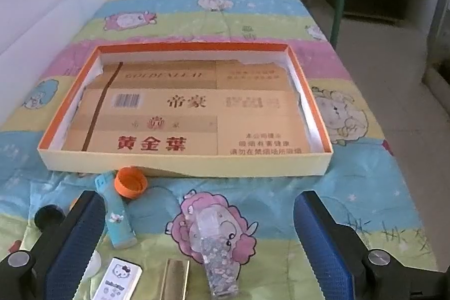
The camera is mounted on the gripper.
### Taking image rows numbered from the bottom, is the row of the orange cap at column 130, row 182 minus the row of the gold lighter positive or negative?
positive

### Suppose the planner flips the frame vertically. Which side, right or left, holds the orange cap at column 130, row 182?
left

